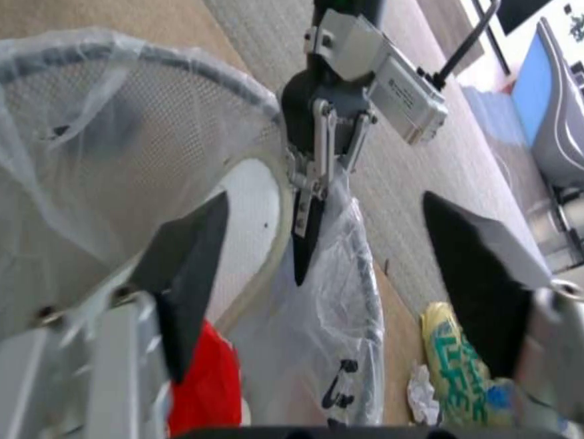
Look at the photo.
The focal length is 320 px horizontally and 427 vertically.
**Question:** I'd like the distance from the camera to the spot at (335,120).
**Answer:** 22.8 centimeters.

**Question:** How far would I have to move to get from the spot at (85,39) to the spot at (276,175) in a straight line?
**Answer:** 13.8 centimeters.

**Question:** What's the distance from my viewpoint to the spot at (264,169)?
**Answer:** 25.6 centimeters.

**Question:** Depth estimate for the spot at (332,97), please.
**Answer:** 22.2 centimeters.

